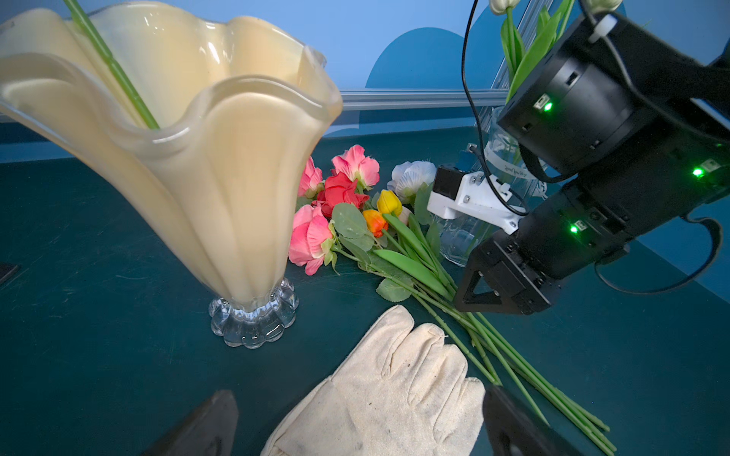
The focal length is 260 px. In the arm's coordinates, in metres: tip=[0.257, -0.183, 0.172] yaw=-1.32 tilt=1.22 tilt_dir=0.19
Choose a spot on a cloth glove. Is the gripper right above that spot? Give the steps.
Cloth glove: at (396, 402)
Going straight down, the gripper lands at: (329, 447)
Error right in the image ~ 0.061 m
Error up in the image ~ 0.033 m
Image right, in the arm's axes = (cos(yaw), sin(yaw)) = (cos(-1.32), sin(-1.32)) = (0.248, -0.969)
Image up, in the arm's axes = (-sin(yaw), cos(yaw)) = (0.969, 0.248)
Move = error right * image right + error up * image up = 0.061 * (0.248, -0.969) + 0.033 * (0.969, 0.248) = (0.047, -0.051) m
Goal = tip + move = (0.257, -0.183) + (0.047, -0.051) = (0.304, -0.234) m
Length of the move = sqrt(0.047**2 + (-0.051)**2) = 0.069 m
Lined up (within 0.02 m)? 0.069 >= 0.02, so no
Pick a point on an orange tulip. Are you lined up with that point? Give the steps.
Orange tulip: at (376, 222)
Going straight down, the gripper lands at: (329, 447)
Error right in the image ~ 0.044 m
Error up in the image ~ 0.226 m
Image right, in the arm's axes = (cos(yaw), sin(yaw)) = (cos(-1.32), sin(-1.32)) = (0.248, -0.969)
Image up, in the arm's axes = (-sin(yaw), cos(yaw)) = (0.969, 0.248)
Move = error right * image right + error up * image up = 0.044 * (0.248, -0.969) + 0.226 * (0.969, 0.248) = (0.230, 0.013) m
Goal = tip + move = (0.257, -0.183) + (0.230, 0.013) = (0.487, -0.170) m
Length of the move = sqrt(0.230**2 + 0.013**2) = 0.230 m
Lined up (within 0.02 m)? 0.230 >= 0.02, so no
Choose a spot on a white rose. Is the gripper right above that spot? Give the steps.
White rose: at (411, 174)
Going straight down, the gripper lands at: (329, 447)
Error right in the image ~ 0.099 m
Error up in the image ~ 0.314 m
Image right, in the arm's axes = (cos(yaw), sin(yaw)) = (cos(-1.32), sin(-1.32)) = (0.248, -0.969)
Image up, in the arm's axes = (-sin(yaw), cos(yaw)) = (0.969, 0.248)
Move = error right * image right + error up * image up = 0.099 * (0.248, -0.969) + 0.314 * (0.969, 0.248) = (0.329, -0.018) m
Goal = tip + move = (0.257, -0.183) + (0.329, -0.018) = (0.586, -0.201) m
Length of the move = sqrt(0.329**2 + (-0.018)**2) = 0.329 m
Lined up (within 0.02 m)? 0.329 >= 0.02, so no
